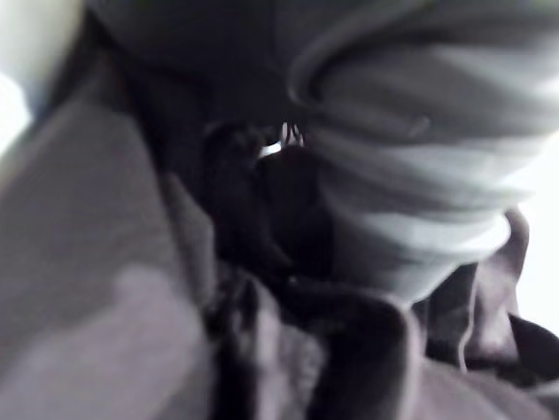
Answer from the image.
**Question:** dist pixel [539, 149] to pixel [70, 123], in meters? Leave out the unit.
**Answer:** 0.132

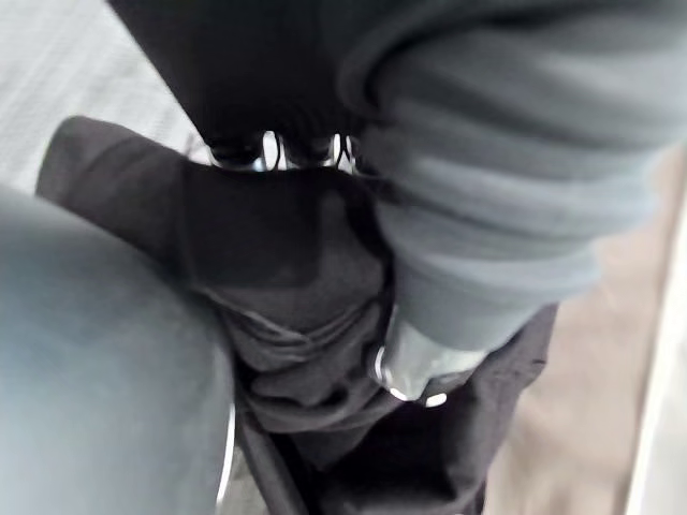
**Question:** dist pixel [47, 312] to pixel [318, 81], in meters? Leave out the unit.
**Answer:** 0.095

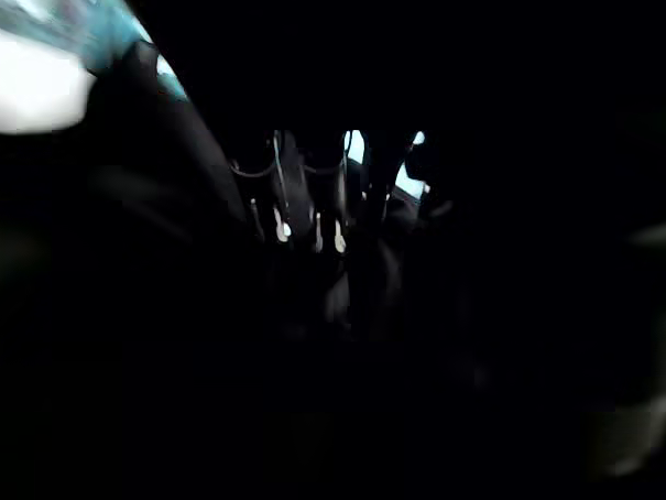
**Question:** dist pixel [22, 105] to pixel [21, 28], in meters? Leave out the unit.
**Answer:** 0.020

